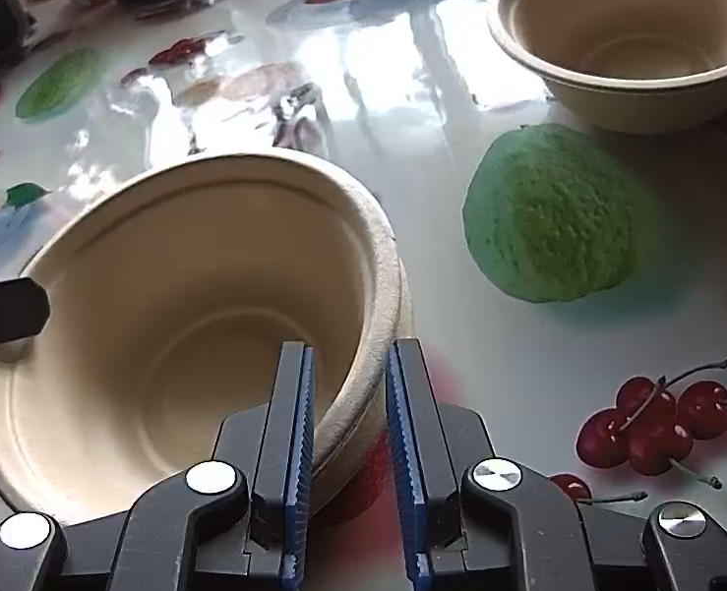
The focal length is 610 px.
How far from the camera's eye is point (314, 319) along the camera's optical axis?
0.617ft

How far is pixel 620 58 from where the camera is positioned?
0.250m

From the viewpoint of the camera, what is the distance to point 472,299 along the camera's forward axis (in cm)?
21.0

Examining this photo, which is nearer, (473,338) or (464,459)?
(464,459)

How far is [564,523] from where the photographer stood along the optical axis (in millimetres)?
73

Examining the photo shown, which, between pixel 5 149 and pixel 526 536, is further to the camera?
pixel 5 149

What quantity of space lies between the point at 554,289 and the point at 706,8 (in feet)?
0.515

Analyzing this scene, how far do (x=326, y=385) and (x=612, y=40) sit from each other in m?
0.211

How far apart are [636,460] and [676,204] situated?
0.100m

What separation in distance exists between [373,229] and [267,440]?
0.070 m

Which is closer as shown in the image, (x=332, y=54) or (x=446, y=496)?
(x=446, y=496)

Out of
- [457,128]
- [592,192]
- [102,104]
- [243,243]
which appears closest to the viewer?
[243,243]

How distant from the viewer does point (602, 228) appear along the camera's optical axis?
0.210 meters

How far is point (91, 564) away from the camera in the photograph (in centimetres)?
6.9

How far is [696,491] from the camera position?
0.489 ft

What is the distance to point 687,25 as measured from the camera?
0.770ft

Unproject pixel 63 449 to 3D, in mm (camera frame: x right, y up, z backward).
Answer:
(-87, -48, -159)

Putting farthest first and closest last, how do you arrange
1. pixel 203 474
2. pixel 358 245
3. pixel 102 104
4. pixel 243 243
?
pixel 102 104, pixel 243 243, pixel 358 245, pixel 203 474

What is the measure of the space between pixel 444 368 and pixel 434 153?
0.104 m

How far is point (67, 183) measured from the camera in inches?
12.49

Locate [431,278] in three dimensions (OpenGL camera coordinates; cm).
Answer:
(2.5, 0.6, -22.0)

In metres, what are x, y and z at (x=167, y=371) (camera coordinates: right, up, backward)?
(-0.066, -0.027, -0.197)

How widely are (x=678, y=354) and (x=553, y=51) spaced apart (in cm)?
14.8
